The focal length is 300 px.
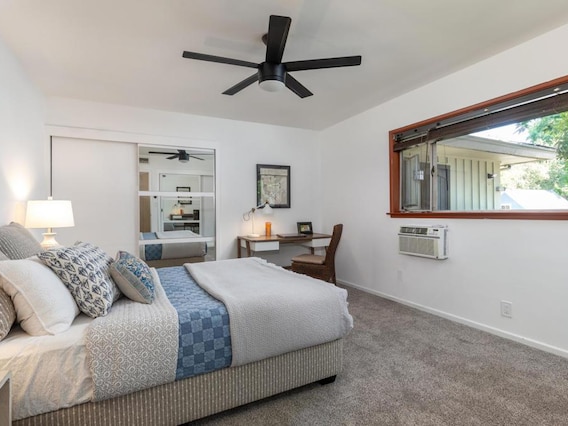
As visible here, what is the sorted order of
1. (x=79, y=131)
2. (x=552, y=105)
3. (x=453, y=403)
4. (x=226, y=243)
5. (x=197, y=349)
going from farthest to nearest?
(x=226, y=243)
(x=79, y=131)
(x=552, y=105)
(x=453, y=403)
(x=197, y=349)

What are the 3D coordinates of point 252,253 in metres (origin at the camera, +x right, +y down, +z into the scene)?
(-0.46, 0.59, 4.32)

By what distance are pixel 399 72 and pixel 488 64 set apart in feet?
2.39

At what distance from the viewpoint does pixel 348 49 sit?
2519 mm

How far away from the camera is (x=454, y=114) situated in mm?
3015

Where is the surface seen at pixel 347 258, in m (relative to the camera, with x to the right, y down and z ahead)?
(0.92, 0.67, 4.43)

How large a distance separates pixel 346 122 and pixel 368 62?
5.61ft

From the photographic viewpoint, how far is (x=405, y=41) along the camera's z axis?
2.42m

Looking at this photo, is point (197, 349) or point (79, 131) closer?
point (197, 349)

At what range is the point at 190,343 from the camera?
147 centimetres

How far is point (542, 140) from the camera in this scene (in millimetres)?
2537

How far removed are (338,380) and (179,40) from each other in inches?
108

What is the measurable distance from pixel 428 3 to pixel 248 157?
9.76 feet

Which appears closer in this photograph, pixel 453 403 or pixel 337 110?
pixel 453 403

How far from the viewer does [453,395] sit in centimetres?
184

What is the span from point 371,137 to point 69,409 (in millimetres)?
3899

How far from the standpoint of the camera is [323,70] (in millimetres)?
2852

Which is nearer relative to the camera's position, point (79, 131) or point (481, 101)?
point (481, 101)

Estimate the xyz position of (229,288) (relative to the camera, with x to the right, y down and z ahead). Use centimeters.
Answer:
(-36, 50, 196)

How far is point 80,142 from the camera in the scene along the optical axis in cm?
355

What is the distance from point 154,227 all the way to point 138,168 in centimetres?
79

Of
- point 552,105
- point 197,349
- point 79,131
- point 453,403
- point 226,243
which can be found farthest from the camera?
point 226,243

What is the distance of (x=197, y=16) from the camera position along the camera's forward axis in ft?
6.69
